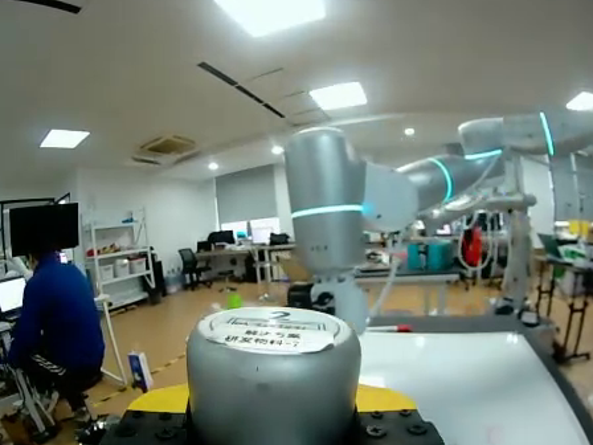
> Is it pixel column 57, row 131 or pixel column 444, row 383 that's closer to the camera?
Pixel column 444, row 383.
> Can you tell me whether pixel column 416, row 360 or pixel column 449, row 262 is closer to the camera?
Pixel column 416, row 360.
> At what distance from the camera does pixel column 497, row 200 appear?
1.62m.
> Checking: how far is pixel column 279, row 138 from my camera right now?
4.48m.
> Checking: how far is pixel column 416, row 360 from pixel column 57, row 131?
3.93m.
> What's the length of the vector from pixel column 449, row 262 to pixel column 245, row 266?
4.49m.
> what is distance between pixel column 444, row 383 and pixel column 497, row 200
1.74m.
> How far does the camera sit from pixel column 245, row 266?
5.55m.
